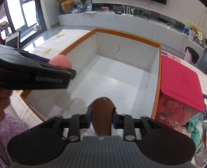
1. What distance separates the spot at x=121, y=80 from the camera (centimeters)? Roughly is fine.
28 cm or so.
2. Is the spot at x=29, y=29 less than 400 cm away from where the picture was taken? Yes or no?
Yes.
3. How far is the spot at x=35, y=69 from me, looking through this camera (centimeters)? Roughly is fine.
Close to 6 cm.
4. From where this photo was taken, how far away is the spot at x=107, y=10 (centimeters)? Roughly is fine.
That's 143 cm.
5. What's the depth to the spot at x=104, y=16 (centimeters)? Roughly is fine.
I'd estimate 136 cm.
